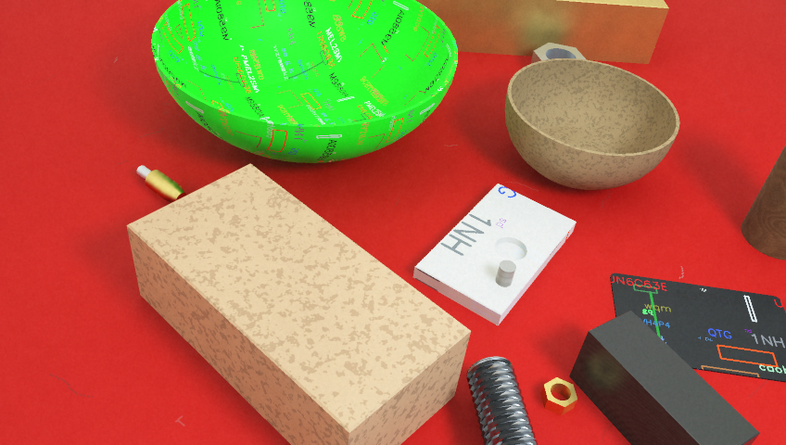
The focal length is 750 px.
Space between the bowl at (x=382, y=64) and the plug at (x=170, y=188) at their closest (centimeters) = 3.1
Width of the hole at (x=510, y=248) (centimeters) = 1.7
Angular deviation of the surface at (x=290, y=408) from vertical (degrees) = 0
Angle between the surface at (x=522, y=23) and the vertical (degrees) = 0
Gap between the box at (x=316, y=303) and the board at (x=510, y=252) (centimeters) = 3.8
